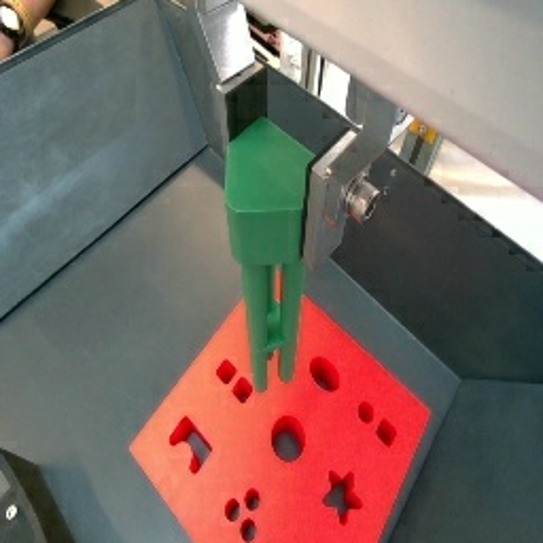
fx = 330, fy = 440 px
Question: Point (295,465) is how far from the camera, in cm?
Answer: 33.5

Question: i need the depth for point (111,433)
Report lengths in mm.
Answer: 392

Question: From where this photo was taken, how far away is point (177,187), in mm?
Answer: 560

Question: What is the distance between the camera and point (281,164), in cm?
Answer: 13.8

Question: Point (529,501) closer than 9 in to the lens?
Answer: No

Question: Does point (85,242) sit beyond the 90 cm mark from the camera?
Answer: No

